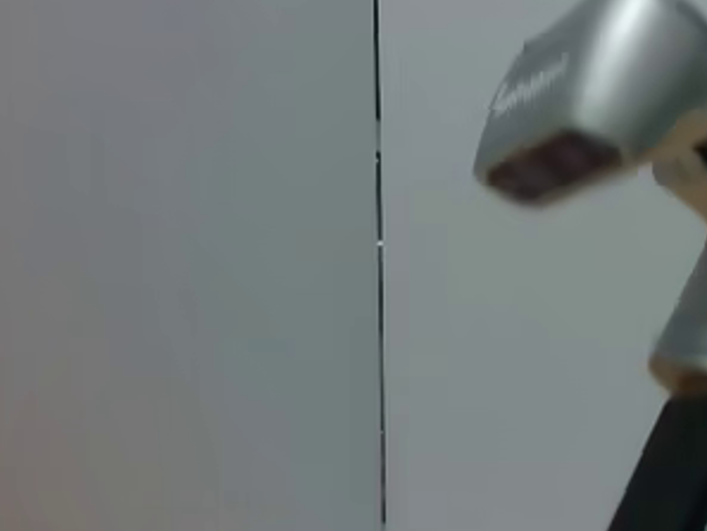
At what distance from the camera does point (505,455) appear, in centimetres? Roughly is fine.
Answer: Somewhere near 90 centimetres.
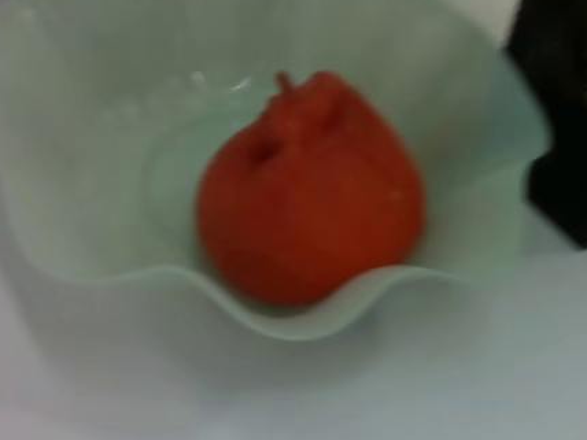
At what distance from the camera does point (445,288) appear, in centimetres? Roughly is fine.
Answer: Somewhere near 39 centimetres.
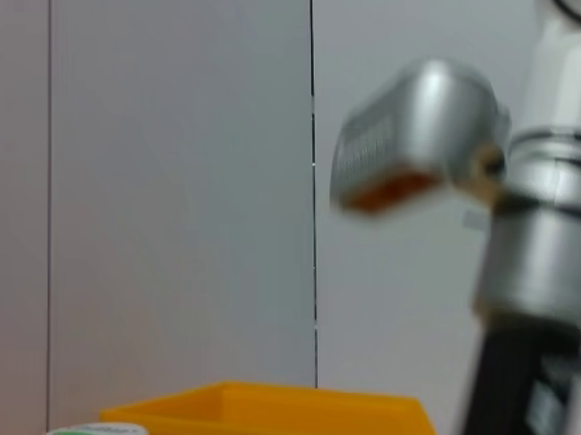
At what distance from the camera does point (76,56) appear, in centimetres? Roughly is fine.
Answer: Somewhere near 65 centimetres.
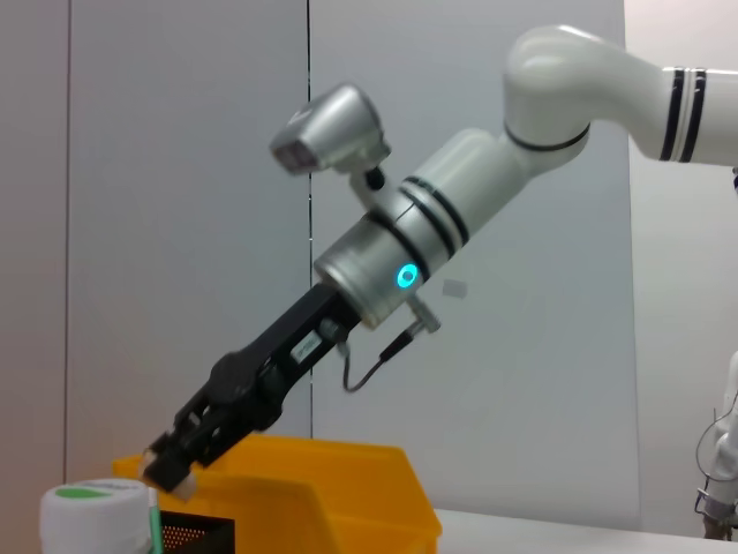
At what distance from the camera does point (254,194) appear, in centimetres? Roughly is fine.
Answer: Somewhere near 82 centimetres.
